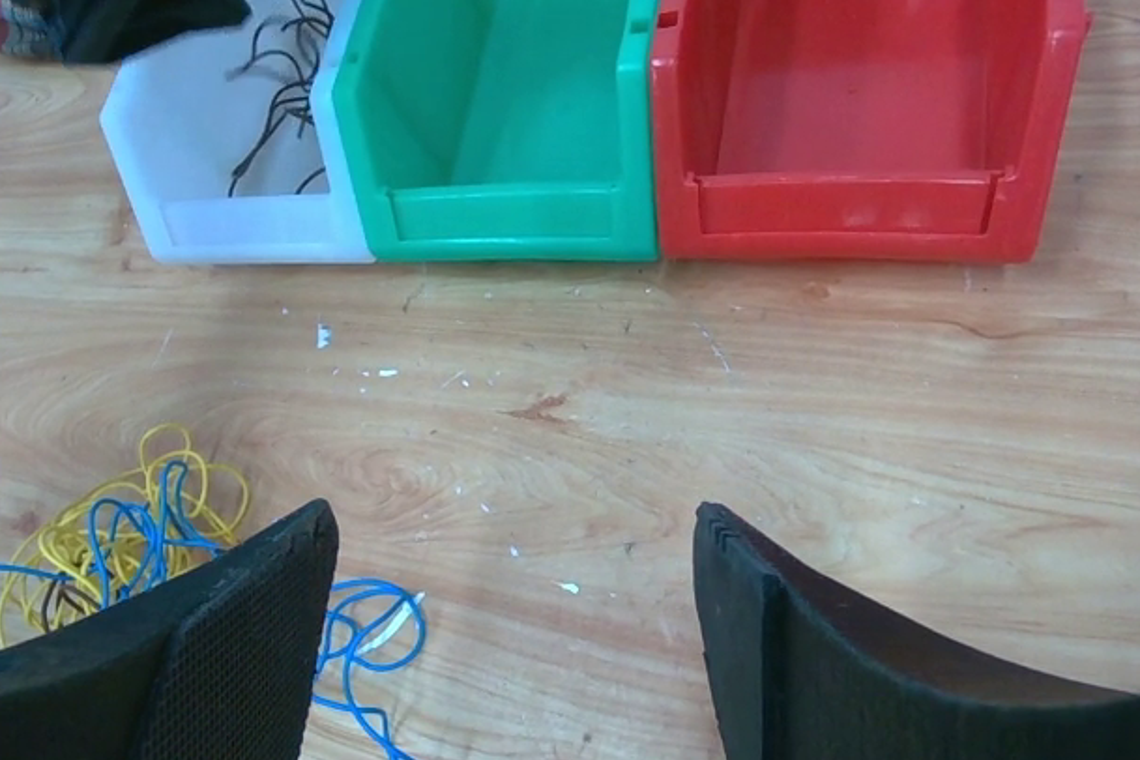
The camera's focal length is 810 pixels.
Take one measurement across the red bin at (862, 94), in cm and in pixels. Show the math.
Actual size ≈ 11.9 cm
Edges: (654, 119), (1064, 119)
Size in pixels = 1064 - 654 = 410 px
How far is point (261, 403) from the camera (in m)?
0.364
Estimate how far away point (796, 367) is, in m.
0.290
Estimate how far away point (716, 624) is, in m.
0.126
